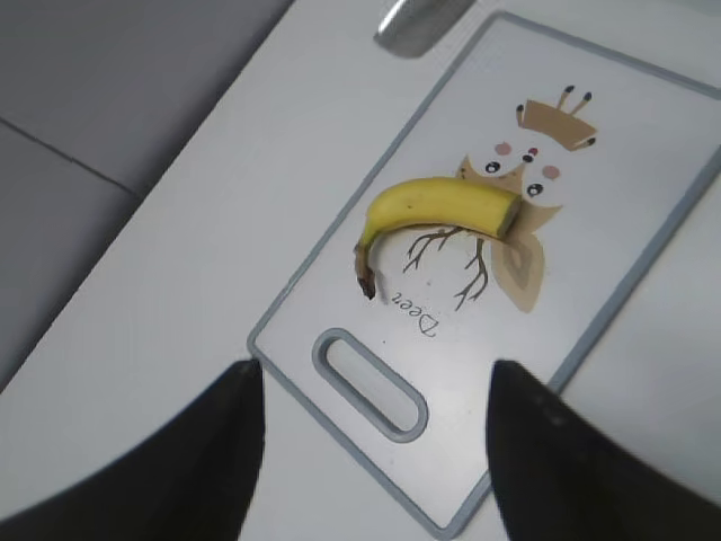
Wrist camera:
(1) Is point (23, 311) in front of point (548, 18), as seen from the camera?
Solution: nope
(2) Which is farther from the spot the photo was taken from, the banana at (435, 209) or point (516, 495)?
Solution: the banana at (435, 209)
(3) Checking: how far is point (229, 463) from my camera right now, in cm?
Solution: 9.7 centimetres
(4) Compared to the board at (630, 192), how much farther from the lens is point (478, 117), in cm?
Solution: 6.4 centimetres
